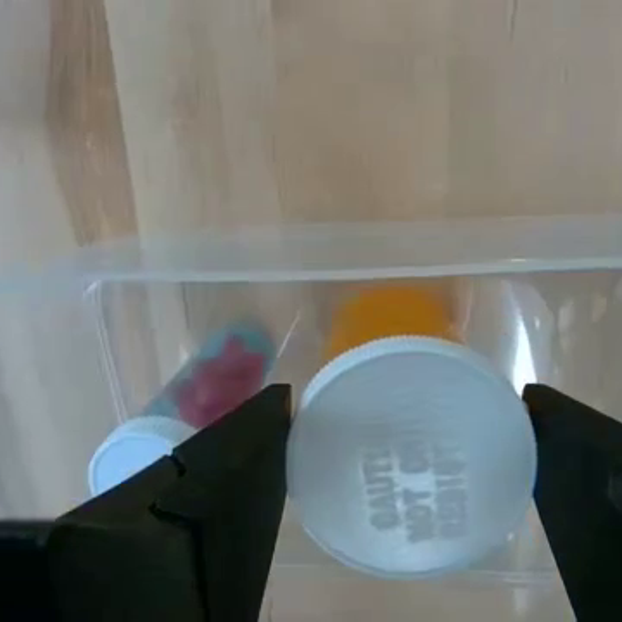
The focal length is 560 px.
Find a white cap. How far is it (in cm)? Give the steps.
Position in the image: (412, 446)
Edges: (411, 337), (411, 577)
Span in the image = 577 - 337 = 240 px
True span ~ 4.4 cm
Depth = focal length * true span / span in the image = 560 * 4.4 / 240 = 10.3 cm
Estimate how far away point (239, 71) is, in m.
0.145
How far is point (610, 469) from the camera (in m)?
0.076
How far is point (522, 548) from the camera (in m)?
0.188
